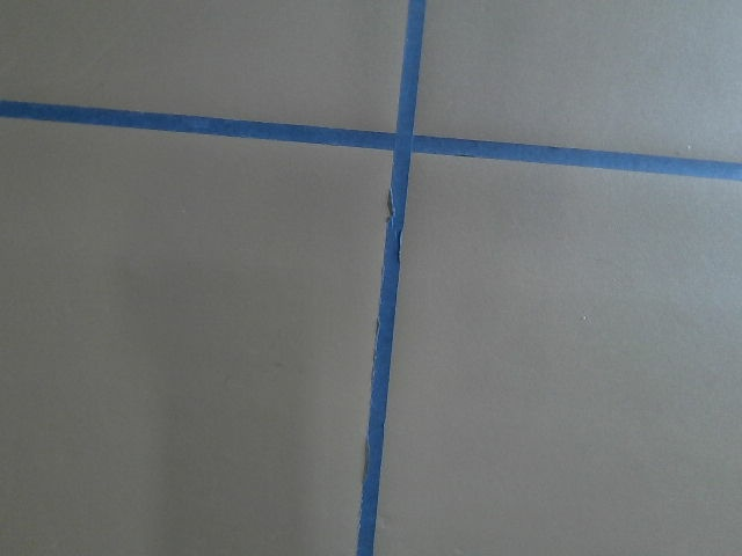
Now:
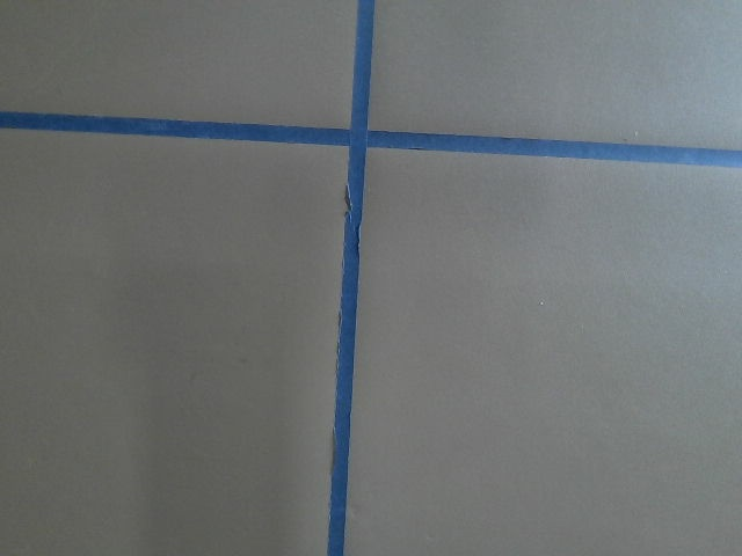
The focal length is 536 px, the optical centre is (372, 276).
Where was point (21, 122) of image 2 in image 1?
[62, 115]
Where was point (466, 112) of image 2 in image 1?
[515, 120]
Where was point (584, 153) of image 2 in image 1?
[635, 165]
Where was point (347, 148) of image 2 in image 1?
[391, 152]
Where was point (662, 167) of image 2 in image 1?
[714, 182]
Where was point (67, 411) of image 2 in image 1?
[99, 409]
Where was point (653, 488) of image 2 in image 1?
[690, 509]
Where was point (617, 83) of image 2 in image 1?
[671, 95]
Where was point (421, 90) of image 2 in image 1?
[469, 96]
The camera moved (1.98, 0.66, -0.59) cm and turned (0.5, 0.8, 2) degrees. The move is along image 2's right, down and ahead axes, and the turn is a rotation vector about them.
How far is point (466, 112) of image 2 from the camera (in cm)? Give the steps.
Match in image 1: (515, 120)
Lens distortion: small
Corrected for the turn = (515, 120) rotated by (-0.5, -0.8, -2) degrees = (501, 121)
Disparity in x = 501 - 466 = 35 px
Pixels from centre = 501 - 372 = 129 px
Depth = (focal length × move right - pixels from centre × move ahead) / disparity = (536 × 1.98 - 129 × (-0.59)) / 35 = (1061.28 - (-76.11)) / 35 = 1137.39 / 35 = 32.5 cm
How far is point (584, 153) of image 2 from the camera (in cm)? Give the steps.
Match in image 1: (635, 165)
Lens distortion: small
Corrected for the turn = (635, 165) rotated by (-0.5, -0.8, -2) degrees = (621, 162)
Disparity in x = 621 - 584 = 37 px
Pixels from centre = 621 - 372 = 249 px
Depth = (focal length × move right - pixels from centre × move ahead) / disparity = (536 × 1.98 - 249 × (-0.59)) / 37 = (1061.28 - (-146.91)) / 37 = 1208.19 / 37 = 32.7 cm
